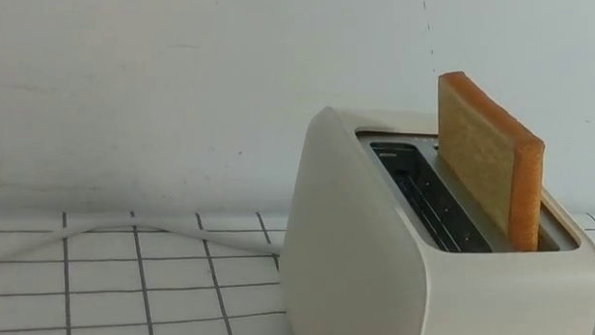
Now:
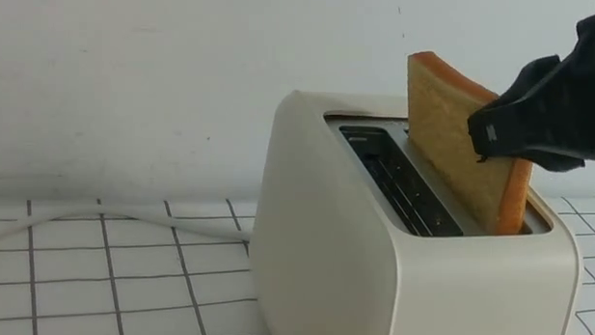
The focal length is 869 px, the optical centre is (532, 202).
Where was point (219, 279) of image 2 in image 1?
[249, 292]
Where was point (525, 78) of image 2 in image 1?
moved
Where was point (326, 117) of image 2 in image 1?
[357, 133]
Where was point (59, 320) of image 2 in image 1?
[92, 330]
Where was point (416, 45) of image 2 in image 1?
[445, 65]
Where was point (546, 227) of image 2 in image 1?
[573, 243]
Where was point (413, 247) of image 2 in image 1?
[442, 263]
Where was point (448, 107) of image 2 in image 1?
[472, 128]
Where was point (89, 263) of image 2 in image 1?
[122, 274]
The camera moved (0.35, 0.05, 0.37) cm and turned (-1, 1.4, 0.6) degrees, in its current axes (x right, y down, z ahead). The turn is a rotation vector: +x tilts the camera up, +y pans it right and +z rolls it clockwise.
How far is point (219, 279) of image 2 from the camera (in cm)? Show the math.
Match in image 1: (249, 292)
Lens distortion: small
Corrected for the turn = (249, 292) rotated by (1, -1.4, -0.6) degrees = (227, 280)
Parallax in x = 227 − 219 = 8 px, too small to triangulate
Estimated depth ≈ 63.7 cm
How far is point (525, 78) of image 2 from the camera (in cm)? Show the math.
Match in image 1: it moved, so can't triangulate
Estimated depth ≈ 42.7 cm
